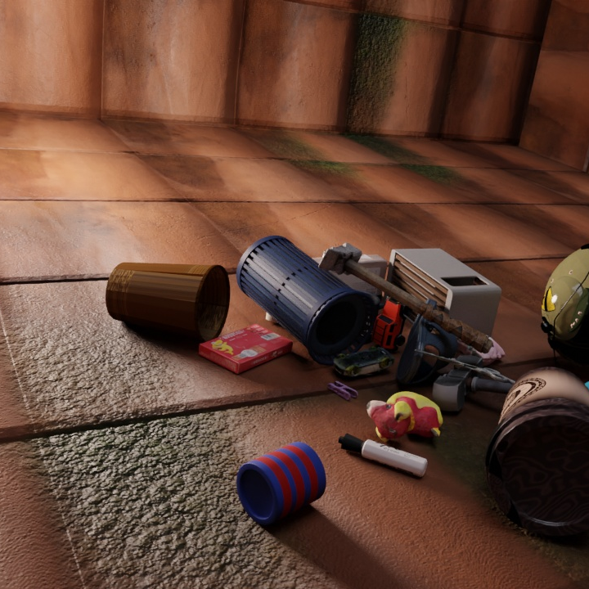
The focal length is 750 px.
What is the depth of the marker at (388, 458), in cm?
102.3
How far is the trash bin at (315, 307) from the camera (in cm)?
131.1
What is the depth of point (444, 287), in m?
1.444
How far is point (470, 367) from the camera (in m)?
1.154
